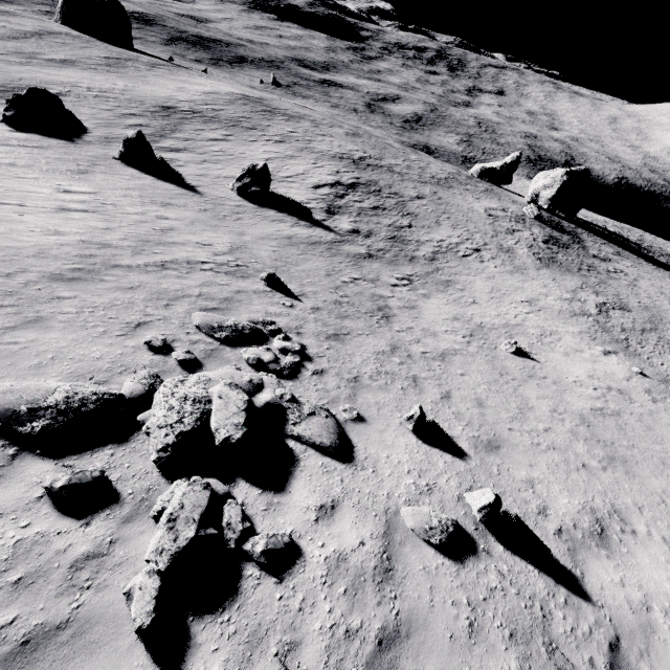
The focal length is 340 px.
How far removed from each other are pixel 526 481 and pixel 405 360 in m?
4.97

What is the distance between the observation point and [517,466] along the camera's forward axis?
863cm

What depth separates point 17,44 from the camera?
46.0m

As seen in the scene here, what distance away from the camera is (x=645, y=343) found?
1953 centimetres

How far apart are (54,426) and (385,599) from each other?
19.7 feet

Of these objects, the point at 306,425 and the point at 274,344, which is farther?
the point at 274,344

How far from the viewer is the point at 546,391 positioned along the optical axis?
41.3 ft

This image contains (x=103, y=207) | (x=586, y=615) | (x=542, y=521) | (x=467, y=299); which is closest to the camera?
(x=586, y=615)

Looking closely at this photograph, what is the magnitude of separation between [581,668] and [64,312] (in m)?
12.6

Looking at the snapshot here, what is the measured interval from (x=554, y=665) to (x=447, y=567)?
1785mm

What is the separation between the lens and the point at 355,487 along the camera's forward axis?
6578mm

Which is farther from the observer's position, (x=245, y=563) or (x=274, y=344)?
(x=274, y=344)

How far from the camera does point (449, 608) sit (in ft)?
16.9

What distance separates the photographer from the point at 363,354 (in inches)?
448

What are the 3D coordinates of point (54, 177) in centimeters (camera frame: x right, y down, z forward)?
(-1548, -871, 1852)

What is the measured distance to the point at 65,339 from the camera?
7.79 m

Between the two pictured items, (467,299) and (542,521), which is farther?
(467,299)

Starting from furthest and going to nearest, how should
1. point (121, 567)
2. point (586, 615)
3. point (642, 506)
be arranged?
1. point (642, 506)
2. point (586, 615)
3. point (121, 567)

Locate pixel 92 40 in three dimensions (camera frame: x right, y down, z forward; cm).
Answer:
(-4228, -5141, 5844)

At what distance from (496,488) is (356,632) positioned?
15.5 feet

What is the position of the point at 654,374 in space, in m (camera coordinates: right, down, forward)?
(15.69, 1.93, 16.44)

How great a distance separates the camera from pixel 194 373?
811 cm

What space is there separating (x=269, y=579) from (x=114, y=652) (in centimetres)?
184
